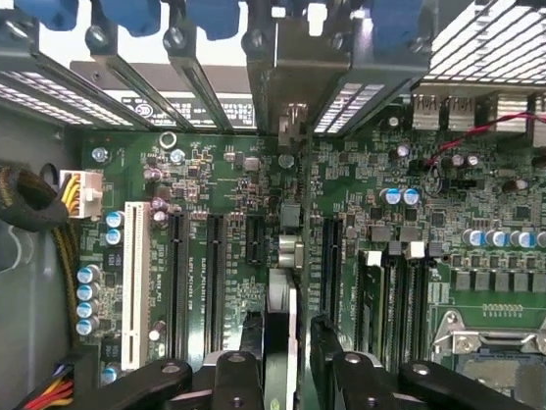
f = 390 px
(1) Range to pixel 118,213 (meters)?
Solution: 0.201 m.
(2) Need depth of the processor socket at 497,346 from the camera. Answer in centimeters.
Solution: 20.8 cm.
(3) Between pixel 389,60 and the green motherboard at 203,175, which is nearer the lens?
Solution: Pixel 389,60.
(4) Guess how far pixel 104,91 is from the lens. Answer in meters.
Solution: 0.135 m.
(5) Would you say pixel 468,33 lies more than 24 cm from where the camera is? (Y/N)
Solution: N.
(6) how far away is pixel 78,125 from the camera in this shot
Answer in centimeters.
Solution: 19.4 cm.
